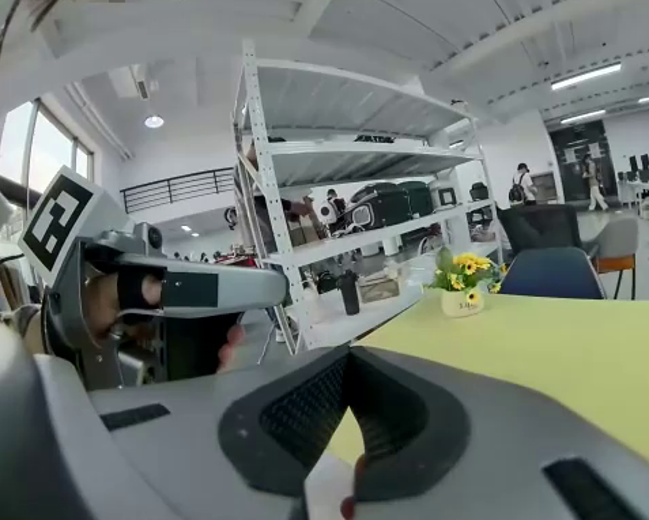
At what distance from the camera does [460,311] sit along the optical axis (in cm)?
49.8

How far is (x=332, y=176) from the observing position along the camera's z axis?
137.4 centimetres

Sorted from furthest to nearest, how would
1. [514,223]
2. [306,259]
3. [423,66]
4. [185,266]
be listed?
[423,66]
[514,223]
[306,259]
[185,266]

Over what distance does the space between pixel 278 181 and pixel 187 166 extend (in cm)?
604.3

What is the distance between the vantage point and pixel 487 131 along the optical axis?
3688 mm

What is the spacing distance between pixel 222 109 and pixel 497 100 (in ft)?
21.635

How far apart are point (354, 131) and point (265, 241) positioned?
116.4cm

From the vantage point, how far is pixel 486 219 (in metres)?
4.369

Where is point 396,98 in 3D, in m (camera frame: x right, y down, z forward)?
(0.463, -1.087, 1.096)

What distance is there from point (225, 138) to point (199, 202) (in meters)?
2.094

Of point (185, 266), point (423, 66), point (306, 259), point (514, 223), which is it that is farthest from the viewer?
point (423, 66)

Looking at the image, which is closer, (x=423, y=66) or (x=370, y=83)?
(x=370, y=83)

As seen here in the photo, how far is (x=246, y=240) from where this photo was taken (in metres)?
1.499

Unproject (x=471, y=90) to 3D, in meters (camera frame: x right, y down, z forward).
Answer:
(2.442, -2.895, 2.307)

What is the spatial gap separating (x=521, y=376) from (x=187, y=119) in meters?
7.562

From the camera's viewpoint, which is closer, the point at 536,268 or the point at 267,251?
the point at 536,268

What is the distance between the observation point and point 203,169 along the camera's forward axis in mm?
5468

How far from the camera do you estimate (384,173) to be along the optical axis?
1.568 meters

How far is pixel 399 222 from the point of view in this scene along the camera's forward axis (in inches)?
41.99

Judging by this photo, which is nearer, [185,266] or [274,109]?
[185,266]

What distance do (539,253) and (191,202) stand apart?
7.242m

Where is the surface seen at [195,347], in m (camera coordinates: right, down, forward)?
(-0.104, 0.071, 0.148)

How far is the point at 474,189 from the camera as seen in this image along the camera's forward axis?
4.275 meters
